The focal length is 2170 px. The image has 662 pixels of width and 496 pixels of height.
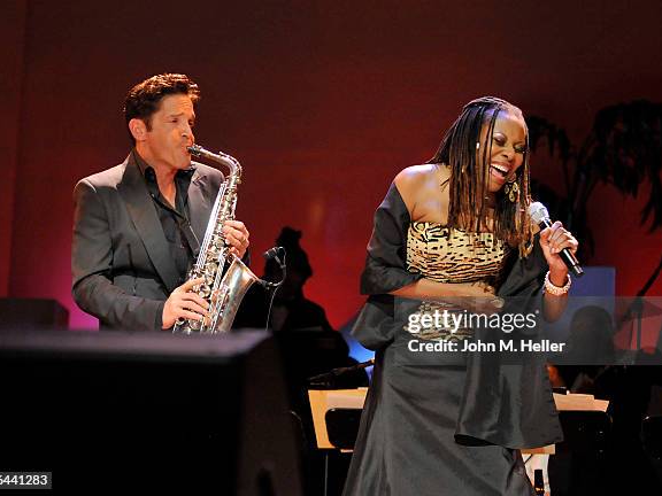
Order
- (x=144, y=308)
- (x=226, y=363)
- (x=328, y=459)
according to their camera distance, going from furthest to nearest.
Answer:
(x=328, y=459), (x=144, y=308), (x=226, y=363)

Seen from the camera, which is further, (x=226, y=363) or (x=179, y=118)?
(x=179, y=118)

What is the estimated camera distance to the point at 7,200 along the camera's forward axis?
14.2 metres

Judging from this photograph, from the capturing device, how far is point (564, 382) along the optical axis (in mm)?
11547

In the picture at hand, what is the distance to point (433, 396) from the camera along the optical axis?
6367mm

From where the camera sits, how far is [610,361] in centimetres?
1117

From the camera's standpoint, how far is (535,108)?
48.6 ft

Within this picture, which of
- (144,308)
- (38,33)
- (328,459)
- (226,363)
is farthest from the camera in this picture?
(38,33)

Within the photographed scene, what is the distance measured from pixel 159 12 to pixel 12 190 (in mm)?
1542

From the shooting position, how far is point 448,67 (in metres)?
14.7

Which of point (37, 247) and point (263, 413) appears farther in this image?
point (37, 247)

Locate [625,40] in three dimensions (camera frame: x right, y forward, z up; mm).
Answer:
(2001, 14758, 1408)

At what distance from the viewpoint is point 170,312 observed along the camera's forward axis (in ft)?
19.7

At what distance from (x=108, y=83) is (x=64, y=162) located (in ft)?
1.98

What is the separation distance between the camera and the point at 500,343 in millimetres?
6332

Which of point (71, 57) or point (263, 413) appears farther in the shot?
point (71, 57)

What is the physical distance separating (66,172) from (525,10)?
3287mm

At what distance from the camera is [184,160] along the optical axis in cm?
669

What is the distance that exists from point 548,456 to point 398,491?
4.80 meters

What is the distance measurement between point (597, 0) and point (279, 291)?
3168 mm

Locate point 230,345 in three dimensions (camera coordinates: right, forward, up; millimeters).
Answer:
(-88, 1903, -85)

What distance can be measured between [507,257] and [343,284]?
27.4 ft

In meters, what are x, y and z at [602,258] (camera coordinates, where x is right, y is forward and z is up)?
(1.86, 14.89, -0.07)
